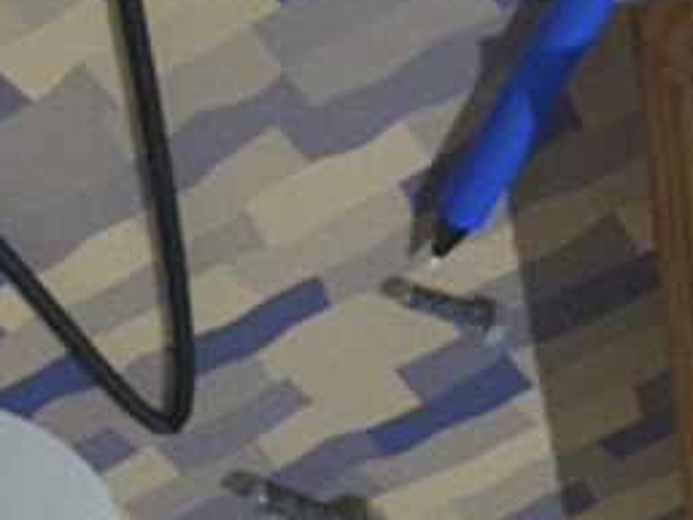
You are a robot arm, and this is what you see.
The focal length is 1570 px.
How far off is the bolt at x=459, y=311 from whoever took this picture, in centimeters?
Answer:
30.0 cm
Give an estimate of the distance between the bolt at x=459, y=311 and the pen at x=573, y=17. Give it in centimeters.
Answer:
6.5 cm
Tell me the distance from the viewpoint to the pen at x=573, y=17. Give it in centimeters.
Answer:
26.1 cm
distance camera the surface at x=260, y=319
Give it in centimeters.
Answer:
30.3 cm
